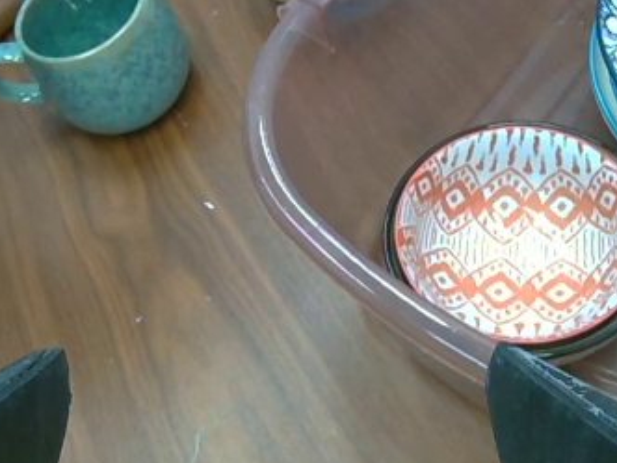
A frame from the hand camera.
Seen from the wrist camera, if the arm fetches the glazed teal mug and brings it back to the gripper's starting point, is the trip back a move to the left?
no
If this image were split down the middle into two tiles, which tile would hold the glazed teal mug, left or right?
left
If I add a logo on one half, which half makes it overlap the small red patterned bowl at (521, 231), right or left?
right
